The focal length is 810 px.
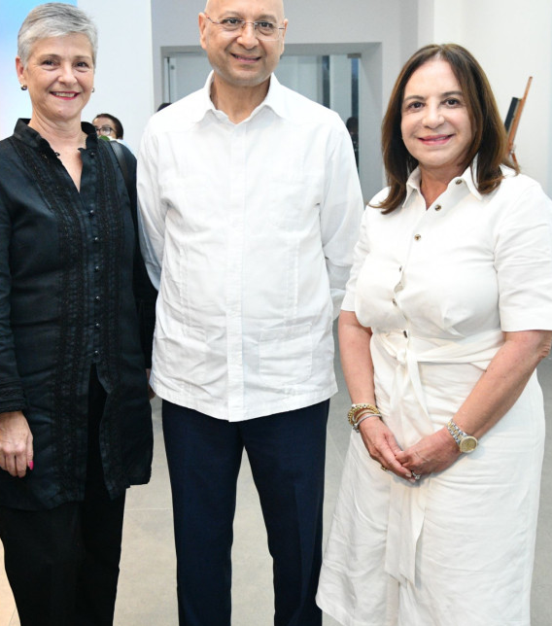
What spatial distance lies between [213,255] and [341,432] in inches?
99.0

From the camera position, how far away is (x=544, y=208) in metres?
1.44

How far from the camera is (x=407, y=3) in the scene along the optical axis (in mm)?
9534

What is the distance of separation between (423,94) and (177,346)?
2.42 feet

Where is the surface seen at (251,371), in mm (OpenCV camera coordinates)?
(-54, 127, 1746)

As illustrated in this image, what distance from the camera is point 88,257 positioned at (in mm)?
1657

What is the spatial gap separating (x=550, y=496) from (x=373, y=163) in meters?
8.18

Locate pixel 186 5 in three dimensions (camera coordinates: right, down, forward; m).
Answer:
(-1.08, -3.70, 9.69)

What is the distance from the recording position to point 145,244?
1.91 meters

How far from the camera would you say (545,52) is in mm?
5958

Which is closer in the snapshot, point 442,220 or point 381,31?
point 442,220

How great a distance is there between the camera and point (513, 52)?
21.7 feet

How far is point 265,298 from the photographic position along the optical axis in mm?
1733

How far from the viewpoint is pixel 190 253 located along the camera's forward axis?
5.72 feet

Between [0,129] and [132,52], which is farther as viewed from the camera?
[0,129]

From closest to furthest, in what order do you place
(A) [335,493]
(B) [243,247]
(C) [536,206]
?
(C) [536,206], (B) [243,247], (A) [335,493]

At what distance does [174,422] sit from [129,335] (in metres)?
0.23

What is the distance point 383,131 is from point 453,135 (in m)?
0.20

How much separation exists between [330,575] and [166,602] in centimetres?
94

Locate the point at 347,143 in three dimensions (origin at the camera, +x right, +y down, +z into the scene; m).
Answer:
(0.16, -0.38, 1.83)

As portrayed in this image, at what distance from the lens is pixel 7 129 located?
10.1 m

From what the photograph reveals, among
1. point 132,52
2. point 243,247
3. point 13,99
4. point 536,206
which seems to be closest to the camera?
point 536,206

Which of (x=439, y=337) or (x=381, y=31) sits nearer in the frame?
(x=439, y=337)
